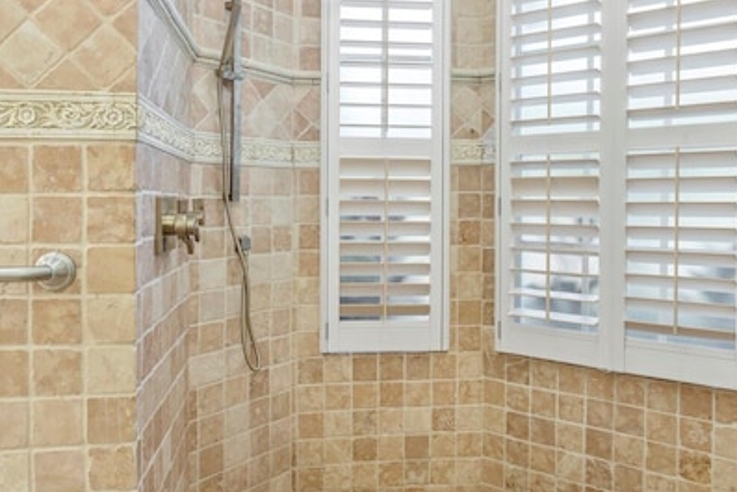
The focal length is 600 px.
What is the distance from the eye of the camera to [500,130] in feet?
6.93

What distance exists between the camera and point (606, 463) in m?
2.00

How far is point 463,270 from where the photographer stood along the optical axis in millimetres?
2209

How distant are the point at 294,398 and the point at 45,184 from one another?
4.23ft

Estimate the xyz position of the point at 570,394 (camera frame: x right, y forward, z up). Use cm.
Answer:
(70, 206, -51)

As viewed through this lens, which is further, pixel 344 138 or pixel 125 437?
pixel 344 138

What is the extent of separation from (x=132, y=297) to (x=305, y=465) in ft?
4.14

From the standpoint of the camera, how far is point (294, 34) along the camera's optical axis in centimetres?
213

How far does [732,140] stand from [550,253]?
0.65 meters

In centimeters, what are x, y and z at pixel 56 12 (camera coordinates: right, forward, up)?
(-60, 117, 45)

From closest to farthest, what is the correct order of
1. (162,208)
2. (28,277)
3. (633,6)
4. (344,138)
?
(28,277) → (162,208) → (633,6) → (344,138)

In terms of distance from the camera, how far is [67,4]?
3.85ft

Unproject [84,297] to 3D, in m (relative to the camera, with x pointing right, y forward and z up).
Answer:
(-0.55, 1.21, -0.10)

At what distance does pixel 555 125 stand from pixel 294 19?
100cm

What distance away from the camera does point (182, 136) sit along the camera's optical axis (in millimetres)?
1683

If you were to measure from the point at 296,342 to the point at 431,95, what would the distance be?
102cm

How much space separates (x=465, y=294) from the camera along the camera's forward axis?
2218mm

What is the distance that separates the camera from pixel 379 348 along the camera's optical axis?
220cm

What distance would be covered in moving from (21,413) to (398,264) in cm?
126

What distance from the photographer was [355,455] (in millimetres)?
2255

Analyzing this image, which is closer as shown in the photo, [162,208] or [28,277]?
[28,277]

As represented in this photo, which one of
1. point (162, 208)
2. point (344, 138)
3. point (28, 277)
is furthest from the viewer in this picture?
point (344, 138)
